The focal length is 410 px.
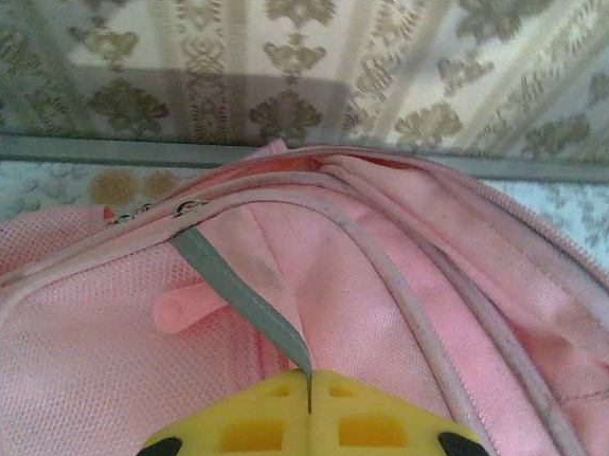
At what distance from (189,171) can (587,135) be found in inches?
15.99

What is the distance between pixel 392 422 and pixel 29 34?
360 mm

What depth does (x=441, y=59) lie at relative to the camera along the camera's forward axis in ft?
1.099

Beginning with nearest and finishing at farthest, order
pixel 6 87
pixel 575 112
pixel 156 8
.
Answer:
1. pixel 156 8
2. pixel 6 87
3. pixel 575 112

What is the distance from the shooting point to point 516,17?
302 millimetres

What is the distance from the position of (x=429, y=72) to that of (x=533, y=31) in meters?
0.078

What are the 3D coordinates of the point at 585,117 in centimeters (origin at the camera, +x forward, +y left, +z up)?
(40.5, -27.5, 10.8)

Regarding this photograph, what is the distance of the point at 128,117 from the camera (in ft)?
1.251

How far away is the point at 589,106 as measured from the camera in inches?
15.33

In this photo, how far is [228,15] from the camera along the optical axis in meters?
0.292

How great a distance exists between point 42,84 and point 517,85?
404 millimetres

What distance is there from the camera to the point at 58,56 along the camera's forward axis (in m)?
0.317

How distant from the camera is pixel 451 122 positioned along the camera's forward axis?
40.4 centimetres

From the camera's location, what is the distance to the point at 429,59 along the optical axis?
334 mm

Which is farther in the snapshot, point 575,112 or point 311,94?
point 575,112

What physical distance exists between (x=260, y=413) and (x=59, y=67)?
1.162 ft

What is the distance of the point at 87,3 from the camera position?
280mm

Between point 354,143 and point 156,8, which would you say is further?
point 354,143

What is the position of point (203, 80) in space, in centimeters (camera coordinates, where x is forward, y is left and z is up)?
(34.5, 8.4, 12.2)

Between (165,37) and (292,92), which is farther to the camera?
(292,92)

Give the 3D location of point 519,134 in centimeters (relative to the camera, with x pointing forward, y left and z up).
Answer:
(42.5, -22.1, 9.6)

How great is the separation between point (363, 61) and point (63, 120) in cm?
27.7

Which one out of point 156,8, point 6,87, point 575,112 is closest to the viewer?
point 156,8
